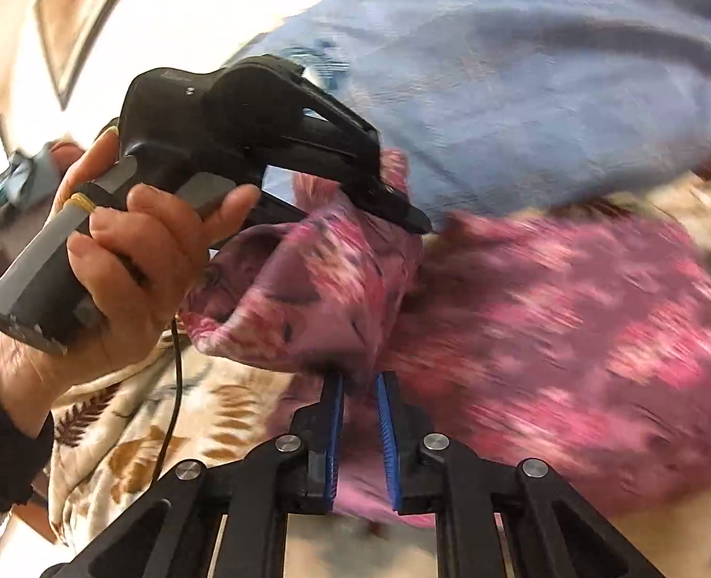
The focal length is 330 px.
- Length of the straight line joining the surface at 92,414 and the surface at 481,111?
(1) 49 inches (2) 94 inches (3) 26 inches (4) 13 inches
- 3
- Which is closest to the camera between the surface at 315,34 and the surface at 155,386?
(1) the surface at 315,34 (2) the surface at 155,386
- 1
- Along the camera's viewing axis, how much farther is the surface at 531,203 than the surface at 573,305?
(1) 1 inch (2) 3 inches (3) 2 inches (4) 4 inches
- 4
- In this picture, how far from the camera is the surface at 394,110?
(1) 6 inches (2) 13 inches (3) 29 inches (4) 63 inches
- 2
- Estimate depth: the surface at 481,111.
(1) 11 inches (2) 17 inches
- 1
- Quick one: depth of the surface at 92,414?
(1) 14 inches (2) 26 inches
- 1
